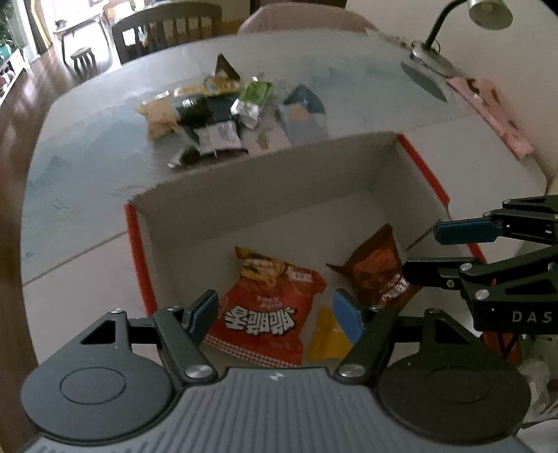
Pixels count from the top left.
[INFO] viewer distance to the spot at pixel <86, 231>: 27.9 cm
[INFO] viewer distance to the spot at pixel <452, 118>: 49.4 cm
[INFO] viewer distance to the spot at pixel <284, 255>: 29.1 cm
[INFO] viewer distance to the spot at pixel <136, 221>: 18.3 cm
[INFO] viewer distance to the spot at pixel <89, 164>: 32.4 cm
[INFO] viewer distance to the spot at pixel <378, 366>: 6.4 cm
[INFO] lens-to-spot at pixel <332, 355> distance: 23.1 cm
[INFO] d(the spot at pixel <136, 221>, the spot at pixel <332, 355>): 21.3 cm
